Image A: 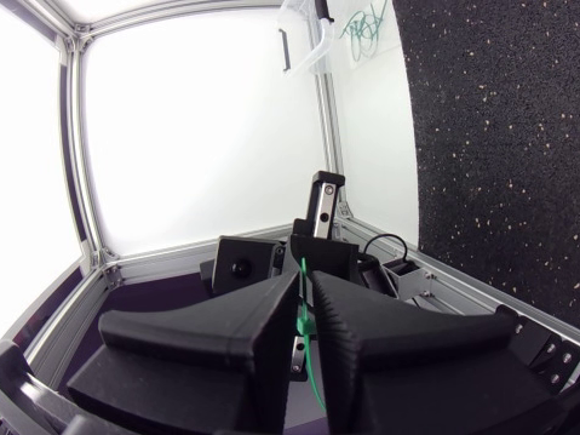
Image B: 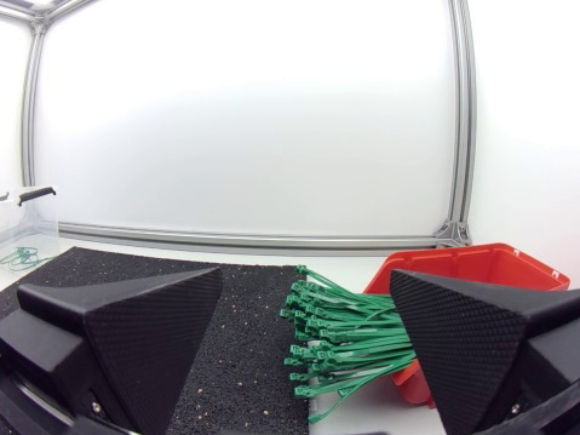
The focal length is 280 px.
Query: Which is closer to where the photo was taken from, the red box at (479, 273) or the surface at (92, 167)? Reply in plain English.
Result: The red box at (479, 273) is the nearer one.
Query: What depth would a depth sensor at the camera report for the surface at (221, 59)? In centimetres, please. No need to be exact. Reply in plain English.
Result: It's roughly 55 cm from the lens.
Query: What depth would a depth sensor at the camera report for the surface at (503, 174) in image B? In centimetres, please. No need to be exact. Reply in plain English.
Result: 43 cm or so.
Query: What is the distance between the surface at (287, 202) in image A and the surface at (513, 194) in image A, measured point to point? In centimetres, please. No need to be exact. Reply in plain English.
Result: Estimated: 62 cm.
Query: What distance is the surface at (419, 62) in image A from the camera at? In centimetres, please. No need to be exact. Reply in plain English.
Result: Approximately 37 cm.
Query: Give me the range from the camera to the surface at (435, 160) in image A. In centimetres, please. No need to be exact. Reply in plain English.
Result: Roughly 41 cm from the viewpoint.
